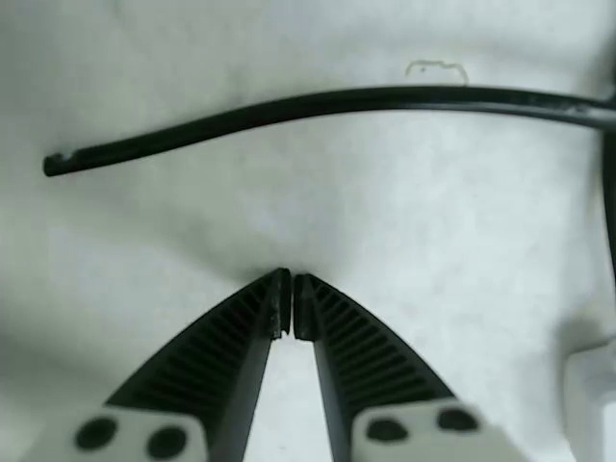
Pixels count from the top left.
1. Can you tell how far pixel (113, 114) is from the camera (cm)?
10.3
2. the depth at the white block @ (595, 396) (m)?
0.115
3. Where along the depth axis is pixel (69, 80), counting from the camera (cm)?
10.0
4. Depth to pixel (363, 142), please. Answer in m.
0.102
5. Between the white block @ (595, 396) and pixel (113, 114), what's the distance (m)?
0.141
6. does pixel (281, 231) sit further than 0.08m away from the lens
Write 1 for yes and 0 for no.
1
